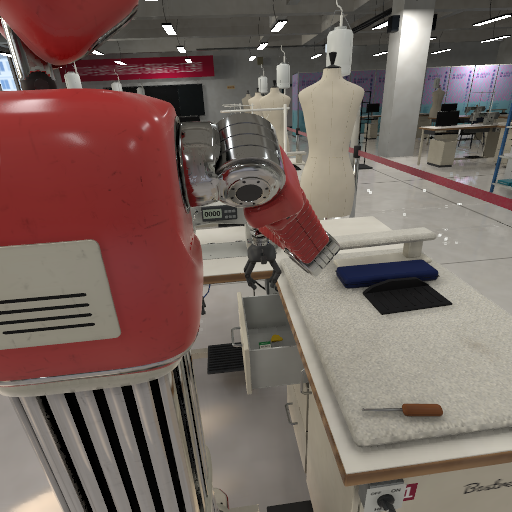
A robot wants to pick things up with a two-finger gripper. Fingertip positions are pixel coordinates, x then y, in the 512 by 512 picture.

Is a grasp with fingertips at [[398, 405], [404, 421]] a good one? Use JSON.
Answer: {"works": true}

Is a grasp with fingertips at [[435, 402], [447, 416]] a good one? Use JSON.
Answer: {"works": false, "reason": "slips"}

